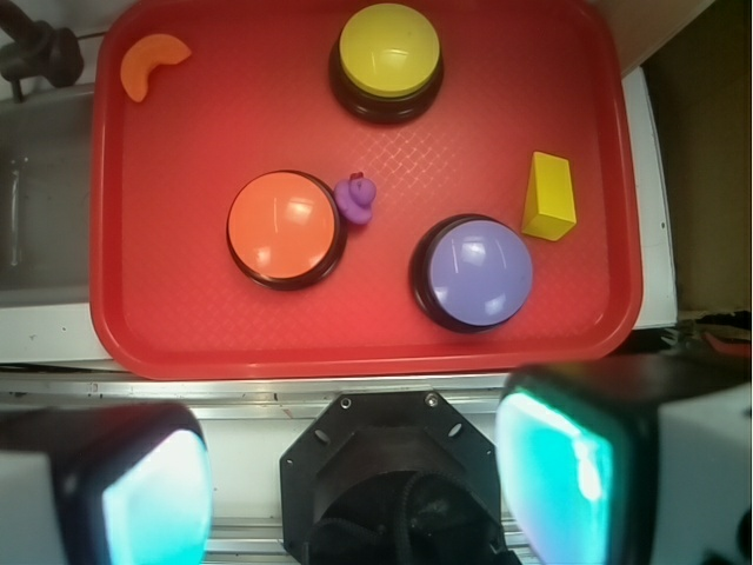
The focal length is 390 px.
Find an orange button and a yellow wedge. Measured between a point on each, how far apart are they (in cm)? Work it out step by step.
Orange button: pixel (286, 230), depth: about 25.5 cm
Yellow wedge: pixel (550, 195), depth: about 28.0 cm
Gap in the image plane: about 19.0 cm
Depth gap = 28.0 - 25.5 = 2.5 cm
Distance = sqrt(gap in the image plane^2 + depth gap^2) = sqrt(19.0^2 + 2.5^2) = 19.2 cm
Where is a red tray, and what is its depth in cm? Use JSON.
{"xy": [213, 330], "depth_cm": 28.3}
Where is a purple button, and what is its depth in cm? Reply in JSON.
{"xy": [473, 271], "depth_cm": 25.8}
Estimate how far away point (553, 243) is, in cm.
29.6
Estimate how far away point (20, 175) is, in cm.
28.7
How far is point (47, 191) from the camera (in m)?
0.287
